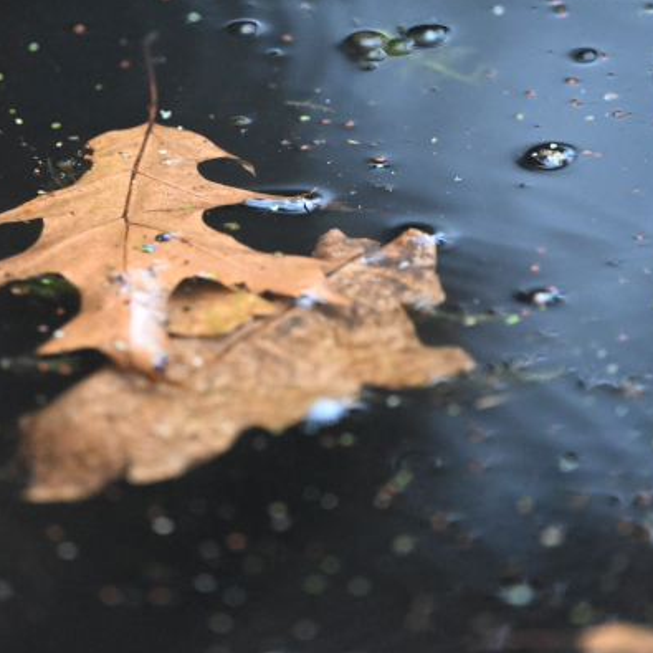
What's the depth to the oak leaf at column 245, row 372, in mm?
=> 502 millimetres from the camera.
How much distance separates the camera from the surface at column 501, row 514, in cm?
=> 48.2 centimetres.
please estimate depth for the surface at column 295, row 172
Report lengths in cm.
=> Around 56.7 centimetres.
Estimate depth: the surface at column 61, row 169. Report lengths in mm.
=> About 568 millimetres.
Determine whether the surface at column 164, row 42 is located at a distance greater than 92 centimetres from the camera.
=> No.
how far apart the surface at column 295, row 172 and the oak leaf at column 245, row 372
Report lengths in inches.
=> ~3.3 inches
